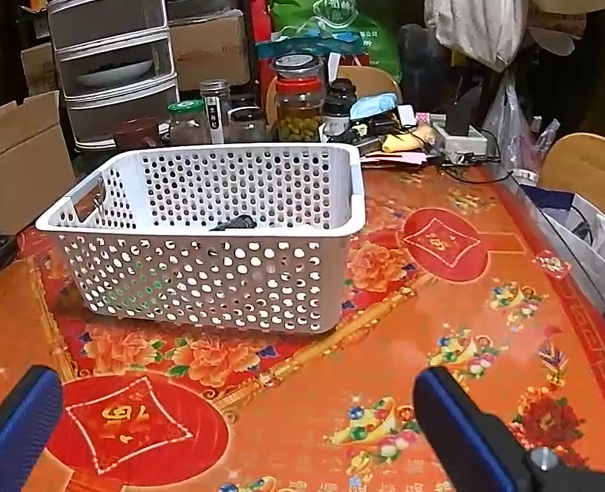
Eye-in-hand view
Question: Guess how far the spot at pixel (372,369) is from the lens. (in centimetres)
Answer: The camera is 35.4 centimetres from the spot at pixel (372,369).

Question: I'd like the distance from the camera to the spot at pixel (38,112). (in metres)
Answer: Looks like 0.575 metres.

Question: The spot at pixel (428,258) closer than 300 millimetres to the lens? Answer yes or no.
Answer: no

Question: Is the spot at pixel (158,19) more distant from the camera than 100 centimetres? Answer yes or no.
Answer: no

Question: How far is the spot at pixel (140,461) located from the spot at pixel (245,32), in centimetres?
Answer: About 112.7 centimetres.

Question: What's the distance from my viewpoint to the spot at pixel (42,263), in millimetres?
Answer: The spot at pixel (42,263) sits about 500 millimetres away.

